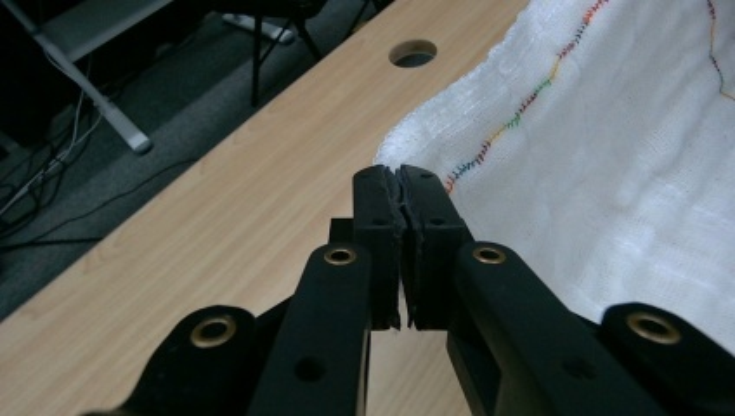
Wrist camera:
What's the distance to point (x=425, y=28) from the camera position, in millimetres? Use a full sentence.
The camera sees point (x=425, y=28) at a depth of 410 millimetres.
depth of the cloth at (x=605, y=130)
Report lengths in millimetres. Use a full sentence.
The cloth at (x=605, y=130) is at a depth of 198 millimetres.
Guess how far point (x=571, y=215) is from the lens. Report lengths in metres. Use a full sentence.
Looking through the camera, point (x=571, y=215) is about 0.189 metres away.
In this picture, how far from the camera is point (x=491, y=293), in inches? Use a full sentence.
Point (x=491, y=293) appears at a camera distance of 2.5 inches.
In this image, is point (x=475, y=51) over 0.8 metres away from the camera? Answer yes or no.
no
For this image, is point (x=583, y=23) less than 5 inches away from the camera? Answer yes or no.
no
